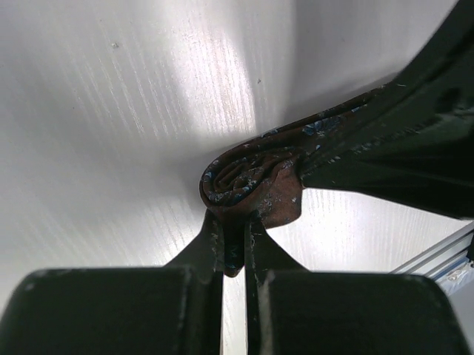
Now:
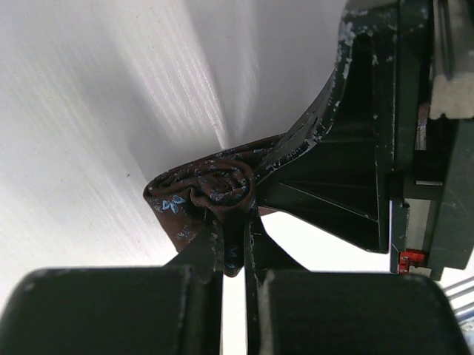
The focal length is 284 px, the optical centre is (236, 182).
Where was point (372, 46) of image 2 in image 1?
moved
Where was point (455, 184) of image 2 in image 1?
out of view
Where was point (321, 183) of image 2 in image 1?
moved
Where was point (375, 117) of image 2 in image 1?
moved
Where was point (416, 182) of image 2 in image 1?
moved
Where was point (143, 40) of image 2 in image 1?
out of view
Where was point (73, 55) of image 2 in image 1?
out of view
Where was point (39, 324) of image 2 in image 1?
on the gripper
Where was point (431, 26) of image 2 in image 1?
moved
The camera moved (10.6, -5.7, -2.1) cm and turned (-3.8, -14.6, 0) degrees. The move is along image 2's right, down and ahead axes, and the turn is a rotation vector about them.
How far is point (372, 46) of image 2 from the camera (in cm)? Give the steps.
Same point in image 1: it moved, so can't triangulate
Estimated depth ≈ 5.8 cm
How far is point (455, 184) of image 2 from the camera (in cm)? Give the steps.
Same point in image 1: out of view, so can't triangulate
Estimated depth ≈ 7.1 cm
